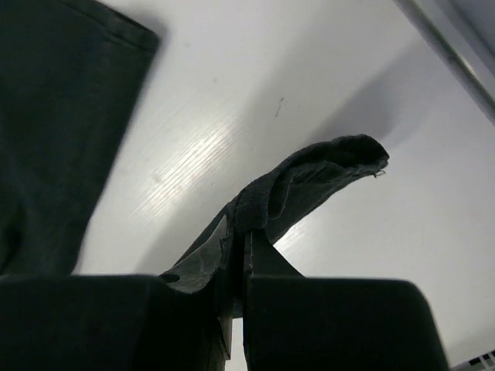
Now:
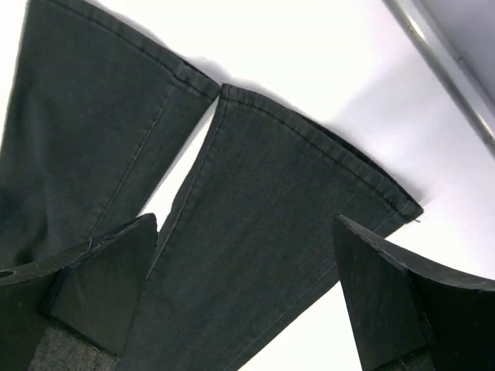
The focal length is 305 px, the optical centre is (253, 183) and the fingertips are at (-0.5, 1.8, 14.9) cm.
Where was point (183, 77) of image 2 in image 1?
[114, 31]
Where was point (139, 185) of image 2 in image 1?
[97, 152]
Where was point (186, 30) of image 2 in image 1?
out of view
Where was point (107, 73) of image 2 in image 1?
[42, 38]
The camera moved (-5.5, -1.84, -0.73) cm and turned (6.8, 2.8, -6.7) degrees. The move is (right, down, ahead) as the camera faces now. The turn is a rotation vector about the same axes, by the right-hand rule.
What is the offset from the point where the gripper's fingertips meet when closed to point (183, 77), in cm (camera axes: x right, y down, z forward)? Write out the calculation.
In image 1: (114, 31)
Lens distortion: small
Corrected for the turn = (114, 31) rotated by (-6.8, -2.8, 6.7) degrees = (120, 56)
Disparity in x = 120 - 183 = -63 px
Pixels from centre = 120 - 253 = -133 px
Depth = (focal length * move right - pixels from centre * move ahead) / disparity = (305 * (-5.5) - (-133) * (-0.73)) / (-63) = (-1677.5 - 97.09) / (-63) = -1774.59 / (-63) = 28.2 cm
Right of the camera ≈ -6.6 cm
Down from the camera ≈ -10.0 cm
From the fingertips = (right, down, depth) - fingertips = (-6.6, -10.0, 28.2) - (-0.5, 1.8, 14.9) = (-6.1, -11.8, 13.3) cm
If I closed now, would that point be between the fingertips? no
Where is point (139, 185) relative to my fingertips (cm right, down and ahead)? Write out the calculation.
In image 1: (97, 152)
Lens distortion: small
Corrected for the turn = (97, 152) rotated by (-6.8, -2.8, 6.7) degrees = (82, 169)
Disparity in x = 82 - 139 = -57 px
Pixels from centre = 82 - 253 = -171 px
Depth = (focal length * move right - pixels from centre * move ahead) / disparity = (305 * (-5.5) - (-171) * (-0.73)) / (-57) = (-1677.5 - 124.83) / (-57) = -1802.33 / (-57) = 31.6 cm
Right of the camera = (x - centre x) * depth / focal length = (139 - 253) * 31.6 / 305 = -11.8 cm
Down from the camera = (y - centre y) * depth / focal length = (185 - 183) * 31.6 / 305 = 0.2 cm
From the fingertips = (right, down, depth) - fingertips = (-11.8, 0.2, 31.6) - (-0.5, 1.8, 14.9) = (-11.3, -1.6, 16.7) cm
If I closed now, would that point be between the fingertips? no
